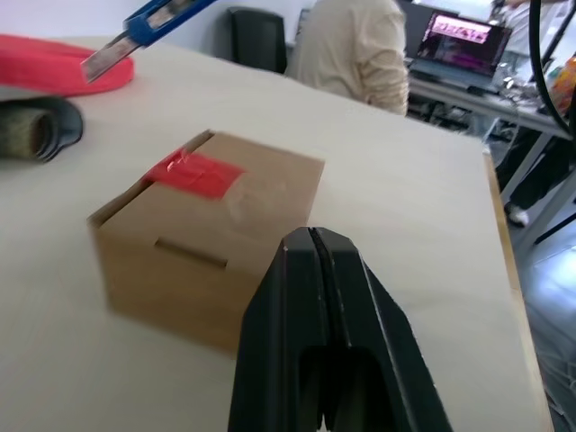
(1) whether point [298, 163] is farther from the viewer than point [375, 291]
Reply YES or NO.
Solution: YES
(2) whether point [308, 31] is farther from the viewer than point [326, 254]
Reply YES or NO.
Solution: YES
(3) whether point [250, 173] is farther from the viewer than point [302, 157]
Reply YES or NO.
Solution: NO
(4) i need the depth for point [538, 361]
Solution: It's 8.8 in away.
(5) Using depth, how far is point [298, 163] from point [538, 361]?
Solution: I'd say 8.0 in.
(6) What is the distance between point [375, 291] and point [308, 31], measured point to point?
Solution: Looks like 46.7 in.
